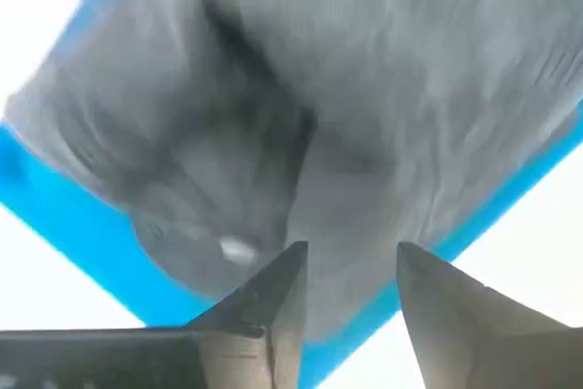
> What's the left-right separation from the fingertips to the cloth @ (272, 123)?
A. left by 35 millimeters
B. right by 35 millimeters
A
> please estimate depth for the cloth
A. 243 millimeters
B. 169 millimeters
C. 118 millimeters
B
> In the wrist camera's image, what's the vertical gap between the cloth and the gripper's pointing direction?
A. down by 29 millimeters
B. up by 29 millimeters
B
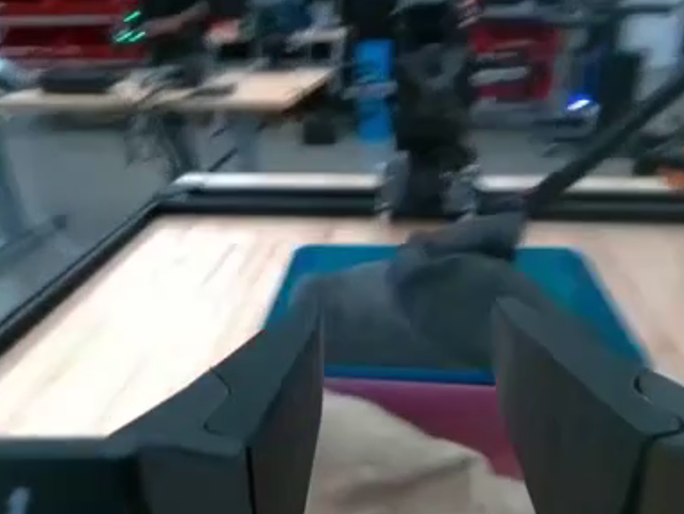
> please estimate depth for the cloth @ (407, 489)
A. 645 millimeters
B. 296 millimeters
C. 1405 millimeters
B
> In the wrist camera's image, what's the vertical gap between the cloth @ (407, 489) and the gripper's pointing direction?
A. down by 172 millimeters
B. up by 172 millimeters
A
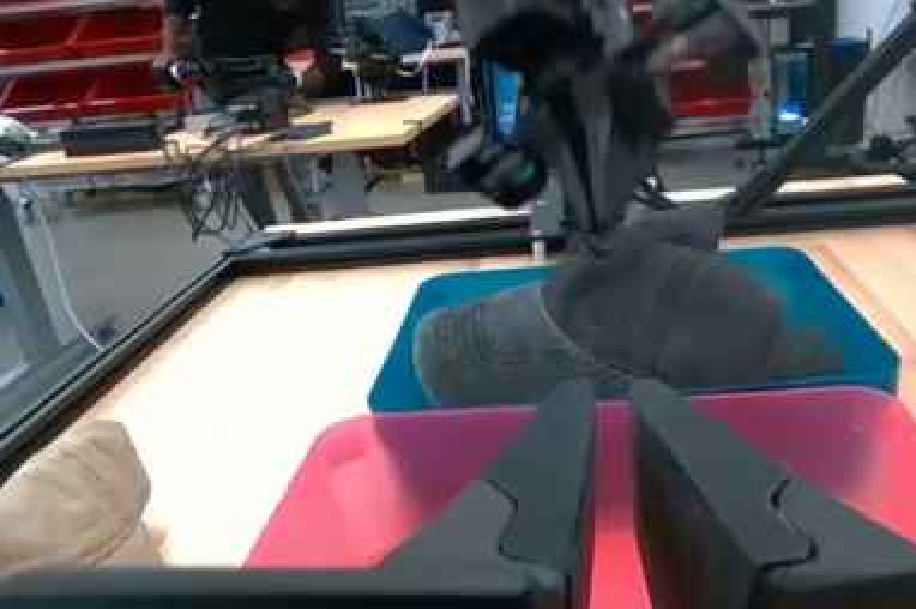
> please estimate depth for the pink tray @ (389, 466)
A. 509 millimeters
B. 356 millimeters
B
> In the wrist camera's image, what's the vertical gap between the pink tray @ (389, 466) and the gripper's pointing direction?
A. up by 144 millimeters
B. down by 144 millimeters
B
